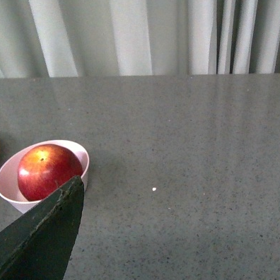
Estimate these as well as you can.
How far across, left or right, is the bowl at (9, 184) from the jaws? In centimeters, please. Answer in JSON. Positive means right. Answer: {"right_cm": -24.0}
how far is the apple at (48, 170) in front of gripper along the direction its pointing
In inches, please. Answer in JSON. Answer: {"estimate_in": 7.4}
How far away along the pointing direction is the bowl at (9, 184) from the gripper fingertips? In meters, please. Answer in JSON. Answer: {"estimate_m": 0.213}
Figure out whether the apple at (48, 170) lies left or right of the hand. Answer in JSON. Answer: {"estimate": "left"}
